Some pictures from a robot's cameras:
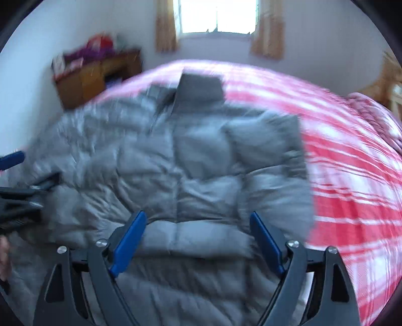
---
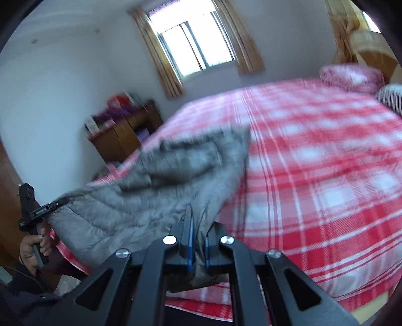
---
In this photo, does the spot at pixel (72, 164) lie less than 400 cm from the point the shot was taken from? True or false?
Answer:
True.
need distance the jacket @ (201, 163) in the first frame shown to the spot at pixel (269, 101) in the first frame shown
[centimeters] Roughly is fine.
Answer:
~40 cm.
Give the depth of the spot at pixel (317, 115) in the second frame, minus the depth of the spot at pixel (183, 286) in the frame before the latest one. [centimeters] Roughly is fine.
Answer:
38 cm.
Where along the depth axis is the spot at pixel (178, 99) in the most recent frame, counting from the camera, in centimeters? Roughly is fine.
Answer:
~260 cm.
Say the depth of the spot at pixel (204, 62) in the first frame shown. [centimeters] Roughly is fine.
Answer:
~100 cm.
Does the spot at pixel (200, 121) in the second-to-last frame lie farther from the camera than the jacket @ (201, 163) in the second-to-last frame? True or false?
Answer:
True.
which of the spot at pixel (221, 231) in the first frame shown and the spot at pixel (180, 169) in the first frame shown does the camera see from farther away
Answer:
The spot at pixel (180, 169) in the first frame shown.
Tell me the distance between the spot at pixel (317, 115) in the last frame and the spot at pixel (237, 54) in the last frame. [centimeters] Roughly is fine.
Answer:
~203 cm.
